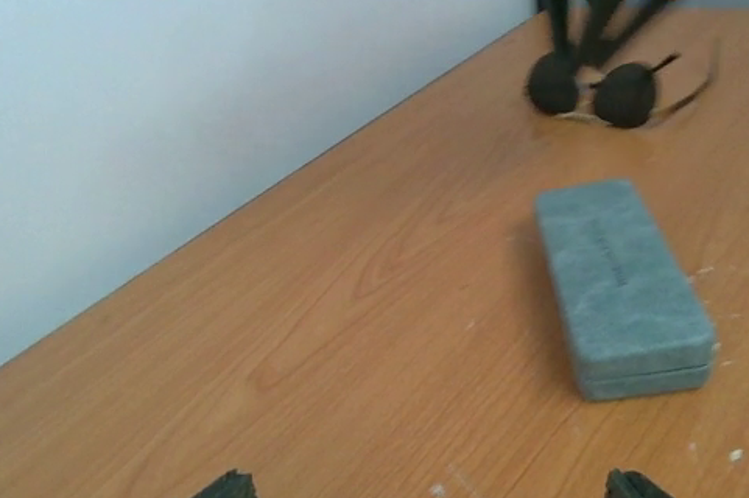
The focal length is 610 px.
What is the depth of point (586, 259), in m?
0.345
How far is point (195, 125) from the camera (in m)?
0.539
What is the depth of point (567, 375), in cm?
32.7
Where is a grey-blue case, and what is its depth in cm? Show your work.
Location: (639, 327)
Endpoints: (559, 304), (684, 274)
Size in the image = √((684 − 559)² + (304 − 274)²) = 129 px
Real size ≈ 6.8 cm
Distance = focal length × real size / size in the image = 610 × 6.8 / 129 = 32.2 cm
